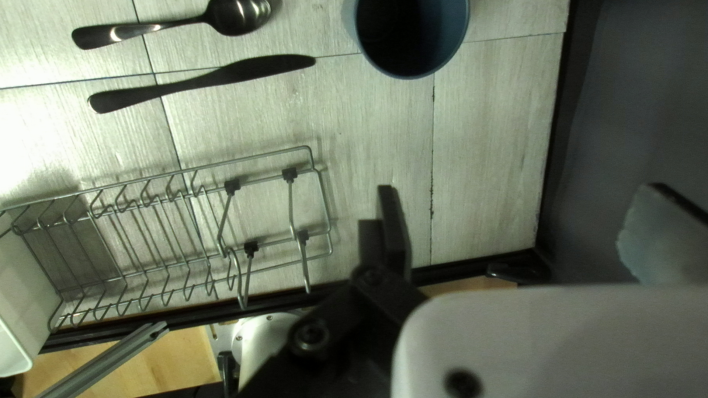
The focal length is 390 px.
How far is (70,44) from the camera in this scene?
0.39 metres

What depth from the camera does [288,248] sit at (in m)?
0.53

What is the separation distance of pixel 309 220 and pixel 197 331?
0.23m

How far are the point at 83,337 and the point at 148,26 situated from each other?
1.353ft

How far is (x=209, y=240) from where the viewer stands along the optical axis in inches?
19.97

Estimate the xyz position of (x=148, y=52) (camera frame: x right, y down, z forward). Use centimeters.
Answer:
(-20.6, -14.8, 40.3)

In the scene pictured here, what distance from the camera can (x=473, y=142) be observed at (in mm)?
511

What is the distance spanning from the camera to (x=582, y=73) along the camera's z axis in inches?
19.46

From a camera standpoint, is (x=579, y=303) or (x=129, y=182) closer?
(x=579, y=303)

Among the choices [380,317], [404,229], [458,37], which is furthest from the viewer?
[458,37]

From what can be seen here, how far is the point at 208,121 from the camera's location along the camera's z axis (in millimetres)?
443

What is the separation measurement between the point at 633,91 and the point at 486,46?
174 millimetres

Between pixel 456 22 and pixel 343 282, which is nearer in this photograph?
pixel 456 22

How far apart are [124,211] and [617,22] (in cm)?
61.5

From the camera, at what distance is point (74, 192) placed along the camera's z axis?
45.1 centimetres

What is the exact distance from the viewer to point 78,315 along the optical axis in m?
0.52

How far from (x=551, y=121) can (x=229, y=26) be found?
0.41m

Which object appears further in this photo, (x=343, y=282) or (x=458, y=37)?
(x=343, y=282)

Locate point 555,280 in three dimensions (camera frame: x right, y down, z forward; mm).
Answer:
(305, 123, 593)

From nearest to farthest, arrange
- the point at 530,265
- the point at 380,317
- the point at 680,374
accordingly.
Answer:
the point at 680,374, the point at 380,317, the point at 530,265

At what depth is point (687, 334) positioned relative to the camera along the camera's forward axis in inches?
2.89

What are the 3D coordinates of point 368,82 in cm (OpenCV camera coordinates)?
(1.9, -13.3, 45.4)

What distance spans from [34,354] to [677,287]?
604 mm
